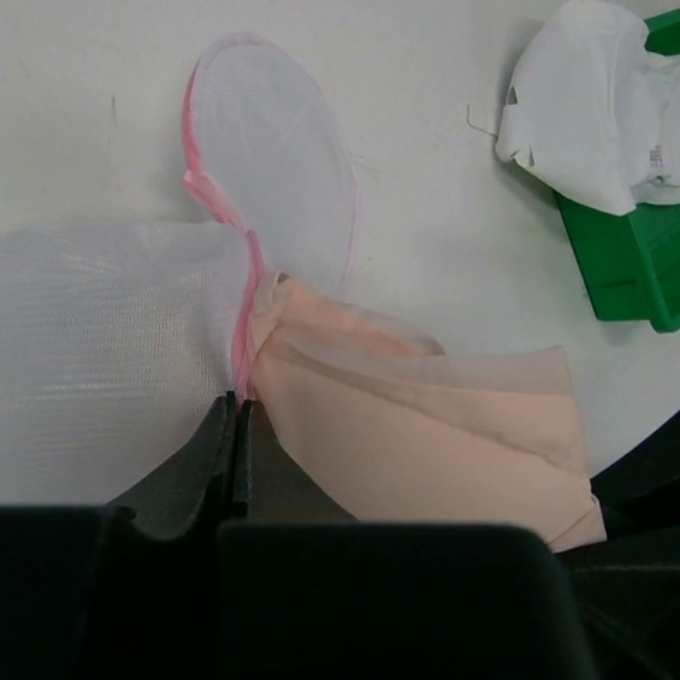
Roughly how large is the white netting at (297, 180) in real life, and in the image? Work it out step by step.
True size ≈ 15.0 cm
Endpoints: (205, 53), (349, 251)
Apparent size = √((349 - 205)² + (251 - 53)²) = 245 px
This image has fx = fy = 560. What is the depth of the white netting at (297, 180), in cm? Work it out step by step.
Distance from the camera = focal length · true size / apparent size = 560 · 15.0 / 245 = 34.3 cm
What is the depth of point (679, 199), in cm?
57.5
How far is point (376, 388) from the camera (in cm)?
15.5
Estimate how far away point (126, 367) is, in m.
0.291
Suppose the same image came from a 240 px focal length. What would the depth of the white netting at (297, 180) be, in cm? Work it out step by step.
Distance from the camera = focal length · true size / apparent size = 240 · 15.0 / 245 = 14.7 cm
